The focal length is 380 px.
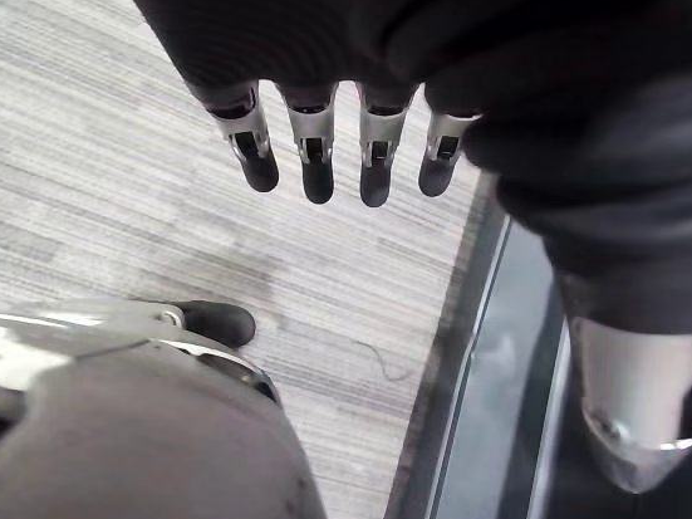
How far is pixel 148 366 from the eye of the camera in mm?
136

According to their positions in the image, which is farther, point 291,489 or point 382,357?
point 382,357

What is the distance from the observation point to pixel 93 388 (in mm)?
110

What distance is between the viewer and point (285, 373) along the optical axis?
564 mm

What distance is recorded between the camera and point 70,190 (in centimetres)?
54.3

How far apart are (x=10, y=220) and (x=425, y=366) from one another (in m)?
0.616

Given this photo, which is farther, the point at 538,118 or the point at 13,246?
the point at 13,246

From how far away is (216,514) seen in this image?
9.3cm

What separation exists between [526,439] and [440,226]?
35.7 cm

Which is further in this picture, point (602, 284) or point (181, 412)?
point (181, 412)

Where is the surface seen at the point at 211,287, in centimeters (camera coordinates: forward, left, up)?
(56.4, 19.5, -4.1)

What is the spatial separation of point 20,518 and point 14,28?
0.722 m

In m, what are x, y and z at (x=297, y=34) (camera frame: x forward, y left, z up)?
(0.074, 0.009, 0.041)

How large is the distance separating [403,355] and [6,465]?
57.0 cm

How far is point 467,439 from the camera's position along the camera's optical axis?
476mm

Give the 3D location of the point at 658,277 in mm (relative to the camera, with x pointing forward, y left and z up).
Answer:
(61, -51, -3)

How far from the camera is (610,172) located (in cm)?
5.2

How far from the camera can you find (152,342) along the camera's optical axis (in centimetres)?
17.3

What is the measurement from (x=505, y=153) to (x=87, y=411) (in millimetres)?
116

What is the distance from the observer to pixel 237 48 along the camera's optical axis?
80mm

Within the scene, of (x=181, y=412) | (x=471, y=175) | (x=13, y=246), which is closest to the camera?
(x=181, y=412)

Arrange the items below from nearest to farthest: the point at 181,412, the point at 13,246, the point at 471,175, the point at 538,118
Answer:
the point at 538,118 → the point at 181,412 → the point at 13,246 → the point at 471,175

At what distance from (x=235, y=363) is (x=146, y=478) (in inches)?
4.98
